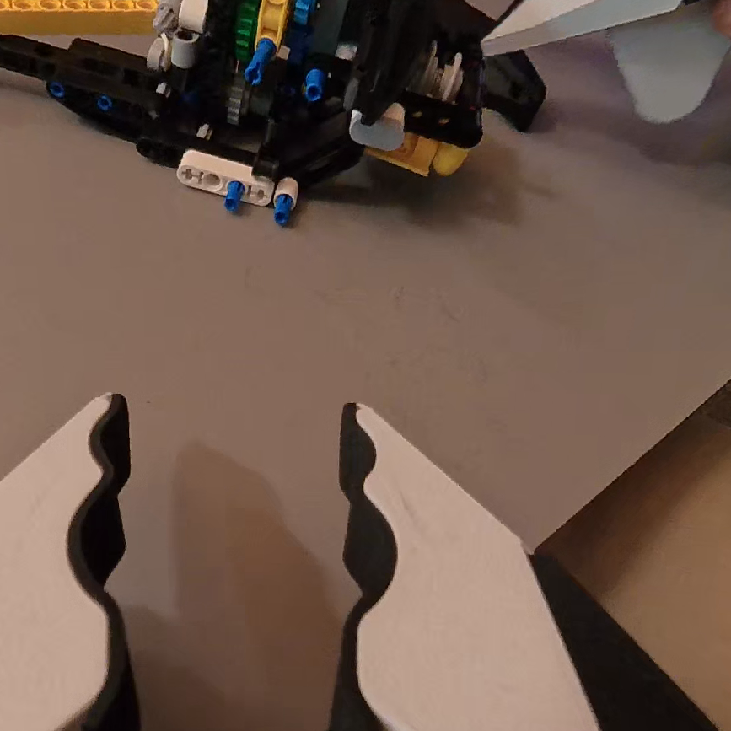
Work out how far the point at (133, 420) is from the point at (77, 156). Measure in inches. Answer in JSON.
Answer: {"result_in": 4}
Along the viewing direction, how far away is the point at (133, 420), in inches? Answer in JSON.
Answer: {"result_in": 7}
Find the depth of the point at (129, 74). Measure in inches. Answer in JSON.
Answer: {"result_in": 9}
